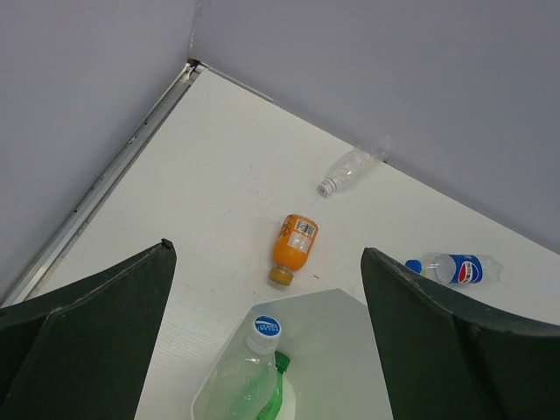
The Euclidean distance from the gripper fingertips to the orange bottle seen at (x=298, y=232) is 44.1 cm.
